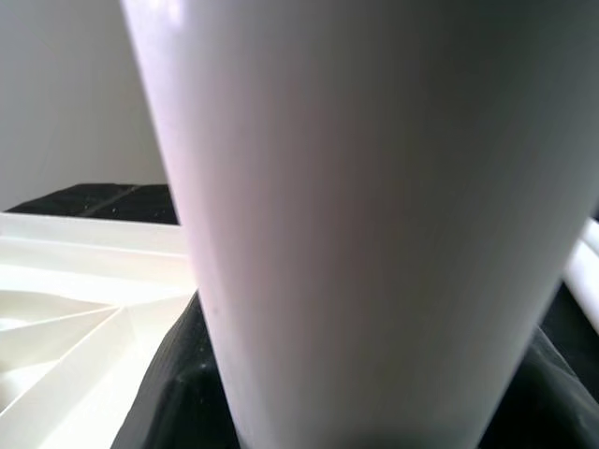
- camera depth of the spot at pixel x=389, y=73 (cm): 3.9
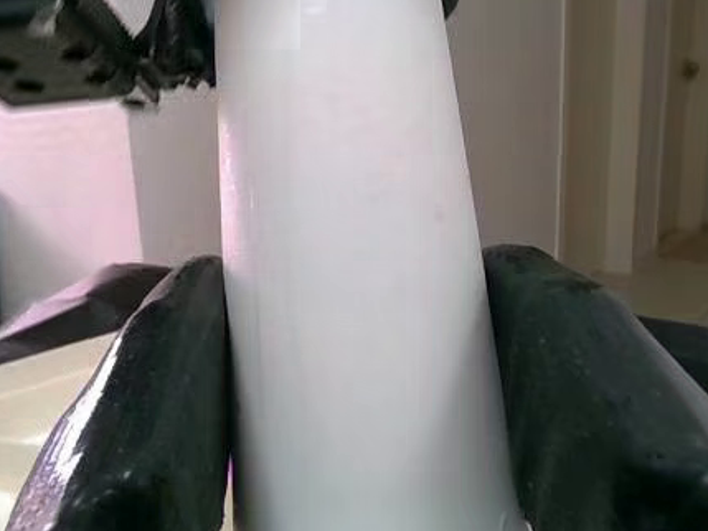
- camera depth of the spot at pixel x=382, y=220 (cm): 8.0
